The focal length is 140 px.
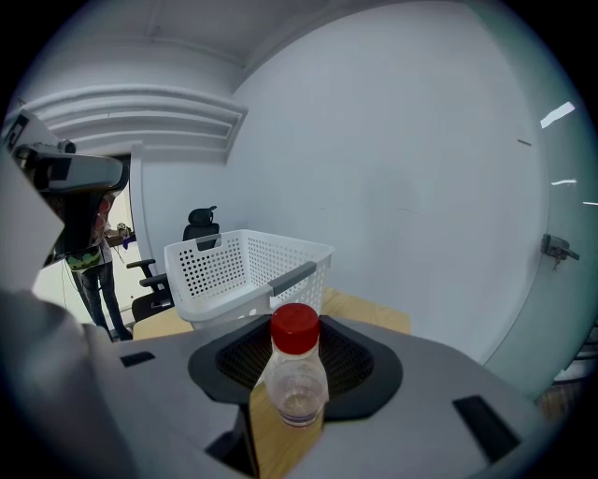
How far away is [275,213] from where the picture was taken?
3.593 feet

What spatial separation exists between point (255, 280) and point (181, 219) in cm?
132.7

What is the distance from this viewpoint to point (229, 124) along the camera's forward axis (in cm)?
120.7

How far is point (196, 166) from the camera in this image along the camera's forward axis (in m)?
1.218

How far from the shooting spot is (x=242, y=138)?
1.186 metres

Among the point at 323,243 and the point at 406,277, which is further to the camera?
the point at 323,243

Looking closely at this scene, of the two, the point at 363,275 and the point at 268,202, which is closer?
the point at 363,275

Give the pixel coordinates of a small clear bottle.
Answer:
(295,384)

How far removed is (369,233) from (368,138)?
482 mm

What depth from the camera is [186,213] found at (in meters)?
1.244

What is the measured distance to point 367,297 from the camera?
29.62 inches

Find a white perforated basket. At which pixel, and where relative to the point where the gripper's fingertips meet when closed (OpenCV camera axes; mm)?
[234,258], offset (-221, -2, 365)

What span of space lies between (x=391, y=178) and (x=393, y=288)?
0.554 metres

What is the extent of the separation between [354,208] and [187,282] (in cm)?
78.4

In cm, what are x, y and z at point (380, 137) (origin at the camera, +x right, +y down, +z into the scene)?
(39.2, -51.3, 52.9)

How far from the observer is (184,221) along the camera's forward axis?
1.244 metres

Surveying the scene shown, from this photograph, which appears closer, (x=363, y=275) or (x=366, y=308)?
(x=366, y=308)

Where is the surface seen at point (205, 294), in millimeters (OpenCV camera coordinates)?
(-311, 166, 406)

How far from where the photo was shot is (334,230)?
0.812m
